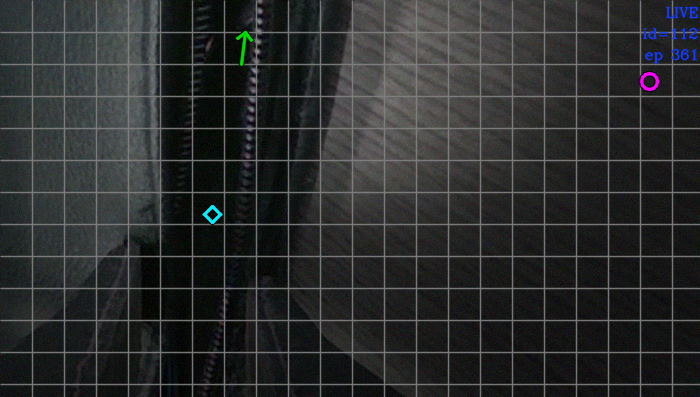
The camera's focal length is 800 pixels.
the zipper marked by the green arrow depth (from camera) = 135 millimetres.
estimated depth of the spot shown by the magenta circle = 108 millimetres.
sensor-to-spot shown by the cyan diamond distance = 146 millimetres.
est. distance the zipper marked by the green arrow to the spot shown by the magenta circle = 63 millimetres.
